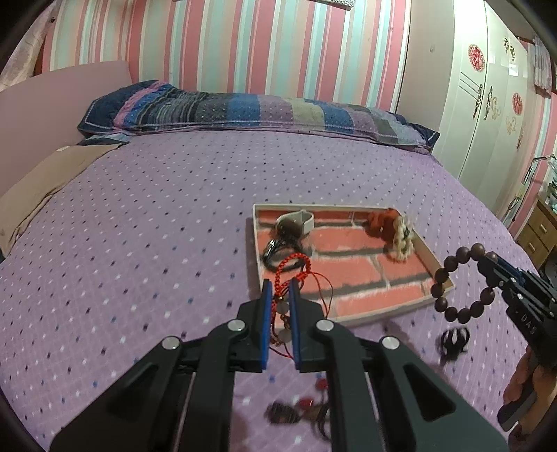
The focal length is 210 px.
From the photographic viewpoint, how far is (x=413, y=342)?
229mm

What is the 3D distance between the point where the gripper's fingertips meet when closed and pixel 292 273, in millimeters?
193

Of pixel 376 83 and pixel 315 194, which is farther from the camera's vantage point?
pixel 376 83

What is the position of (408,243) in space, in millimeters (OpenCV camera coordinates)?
(257, 30, 371)

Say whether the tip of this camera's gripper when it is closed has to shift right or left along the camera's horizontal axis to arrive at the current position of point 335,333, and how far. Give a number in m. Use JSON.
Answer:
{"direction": "right", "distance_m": 0.020}

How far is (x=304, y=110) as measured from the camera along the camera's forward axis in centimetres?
97.6

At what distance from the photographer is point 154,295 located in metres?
0.255

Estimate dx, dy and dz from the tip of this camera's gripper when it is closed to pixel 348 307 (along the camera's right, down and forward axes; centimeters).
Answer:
(9.9, 7.8, 14.9)

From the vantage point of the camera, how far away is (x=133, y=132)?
0.868m

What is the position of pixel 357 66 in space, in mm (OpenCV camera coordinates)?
(618, -1277, 1258)

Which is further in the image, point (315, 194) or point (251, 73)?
point (251, 73)

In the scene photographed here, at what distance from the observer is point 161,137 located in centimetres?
82.2

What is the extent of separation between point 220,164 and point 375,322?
1.850 ft

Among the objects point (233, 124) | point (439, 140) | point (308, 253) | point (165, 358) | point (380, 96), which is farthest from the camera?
point (380, 96)

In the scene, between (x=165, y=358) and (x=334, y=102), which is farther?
(x=334, y=102)

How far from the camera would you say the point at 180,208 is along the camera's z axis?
42.4 cm

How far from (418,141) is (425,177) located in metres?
0.534

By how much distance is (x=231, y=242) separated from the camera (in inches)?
14.15

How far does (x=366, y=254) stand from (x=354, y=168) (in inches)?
16.58

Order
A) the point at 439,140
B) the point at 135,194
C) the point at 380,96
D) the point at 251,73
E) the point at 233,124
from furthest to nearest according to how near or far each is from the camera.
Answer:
1. the point at 380,96
2. the point at 251,73
3. the point at 439,140
4. the point at 233,124
5. the point at 135,194

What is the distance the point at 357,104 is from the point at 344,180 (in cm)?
131.9

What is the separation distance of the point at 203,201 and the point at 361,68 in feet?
5.513

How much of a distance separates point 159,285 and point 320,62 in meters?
1.737

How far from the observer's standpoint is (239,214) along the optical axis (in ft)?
1.383

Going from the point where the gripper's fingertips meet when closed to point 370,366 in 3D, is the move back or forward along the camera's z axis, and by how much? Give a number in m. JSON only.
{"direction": "back", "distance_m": 0.072}

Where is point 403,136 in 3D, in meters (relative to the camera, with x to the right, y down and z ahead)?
(0.774, -0.569, 1.085)

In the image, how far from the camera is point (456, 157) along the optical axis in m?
1.117
